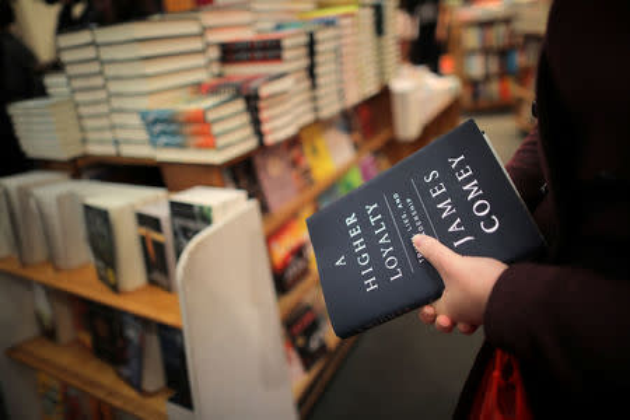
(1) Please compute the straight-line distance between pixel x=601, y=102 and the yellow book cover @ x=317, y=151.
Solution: 90.3cm
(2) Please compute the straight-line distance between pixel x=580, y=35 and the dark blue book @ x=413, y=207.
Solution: 22.8cm
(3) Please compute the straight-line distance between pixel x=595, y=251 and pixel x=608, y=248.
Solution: 1.0cm
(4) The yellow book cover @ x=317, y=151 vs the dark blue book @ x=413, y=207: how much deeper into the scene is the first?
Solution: 73.3cm
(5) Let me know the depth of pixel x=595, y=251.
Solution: 45.4cm
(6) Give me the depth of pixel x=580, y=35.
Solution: 43.2cm
